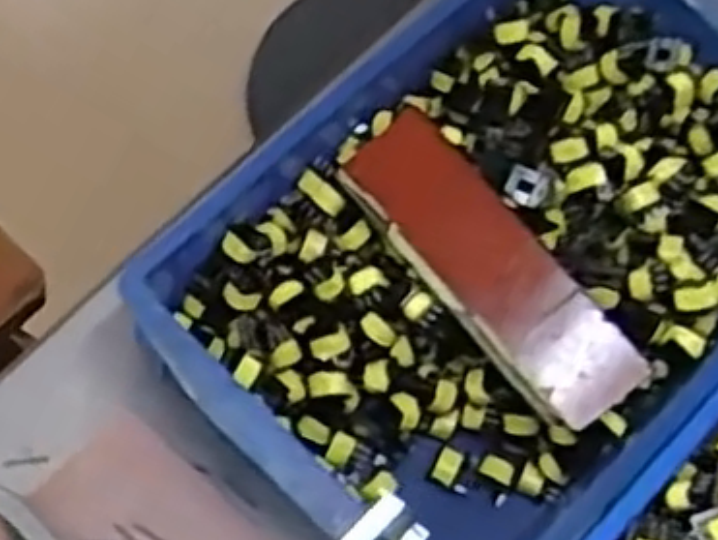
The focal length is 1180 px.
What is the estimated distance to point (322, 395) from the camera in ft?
1.967

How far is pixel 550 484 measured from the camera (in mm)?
615

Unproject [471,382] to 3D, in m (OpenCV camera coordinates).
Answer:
(0.057, 0.058, 0.619)

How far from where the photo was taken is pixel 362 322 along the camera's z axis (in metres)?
0.599

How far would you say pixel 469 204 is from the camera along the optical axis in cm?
61.3

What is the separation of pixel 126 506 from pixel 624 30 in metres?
0.380

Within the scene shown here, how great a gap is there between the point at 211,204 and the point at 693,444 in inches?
10.18

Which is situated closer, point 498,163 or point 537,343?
point 537,343

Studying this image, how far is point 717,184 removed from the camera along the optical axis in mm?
666

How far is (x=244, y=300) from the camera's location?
60.2 cm

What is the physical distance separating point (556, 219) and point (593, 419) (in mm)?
114

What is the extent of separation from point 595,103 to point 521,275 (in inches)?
5.26

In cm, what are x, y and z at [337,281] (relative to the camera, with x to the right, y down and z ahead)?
(-1.1, 0.6, 61.1)

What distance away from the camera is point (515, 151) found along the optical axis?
0.651 meters

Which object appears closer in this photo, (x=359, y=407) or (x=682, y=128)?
(x=359, y=407)

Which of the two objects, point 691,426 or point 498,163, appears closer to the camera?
point 691,426

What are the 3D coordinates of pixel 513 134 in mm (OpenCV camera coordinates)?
(81, -71, 654)

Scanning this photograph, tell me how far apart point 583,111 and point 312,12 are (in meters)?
1.167

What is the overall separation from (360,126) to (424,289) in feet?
0.344

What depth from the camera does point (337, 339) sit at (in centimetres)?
59.9

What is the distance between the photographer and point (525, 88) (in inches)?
26.56
